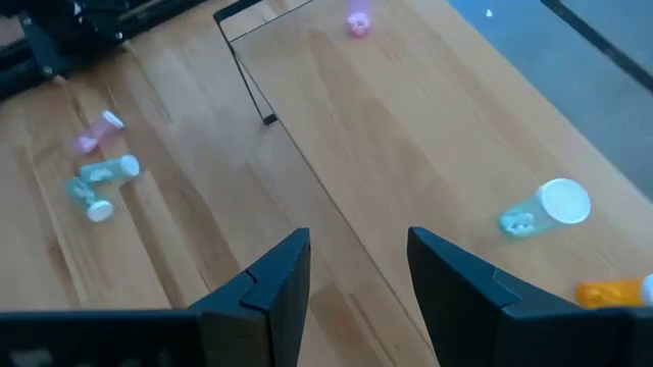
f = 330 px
> How deep is the white cap located at (100, 210) relative to the fingertips, in the gripper's pointing direction? Say it as you would aloud.
Ten inches.
> which direction should the robot hand go, and how much, to face the orange bottle straight on
Say it as you would aloud.
Right: seven inches; down: three inches.
> For alignment with the white cap located at (100, 210), would you move the gripper left or right?
Left.
> What distance along the pointing axis separates the jaws from the orange bottle? Say it as you would aloud.
Three inches.
